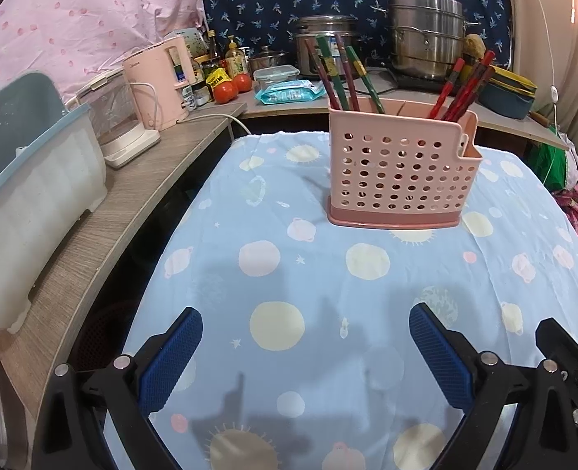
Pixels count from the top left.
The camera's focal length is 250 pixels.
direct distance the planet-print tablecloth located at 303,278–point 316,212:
10.3 cm
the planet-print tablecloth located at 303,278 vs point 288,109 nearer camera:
the planet-print tablecloth located at 303,278
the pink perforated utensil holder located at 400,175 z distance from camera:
25.2 cm
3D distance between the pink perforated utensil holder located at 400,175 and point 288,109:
46.2 cm
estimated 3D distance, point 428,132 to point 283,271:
21.0 cm
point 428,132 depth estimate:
20.6 cm
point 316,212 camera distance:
33.2 cm
